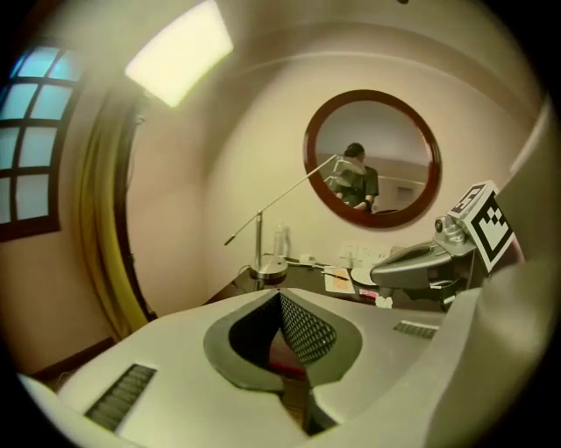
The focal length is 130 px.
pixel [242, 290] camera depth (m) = 0.434
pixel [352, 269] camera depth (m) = 0.603
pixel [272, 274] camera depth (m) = 0.535
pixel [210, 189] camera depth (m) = 0.926
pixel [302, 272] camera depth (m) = 0.599
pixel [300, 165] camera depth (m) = 0.699
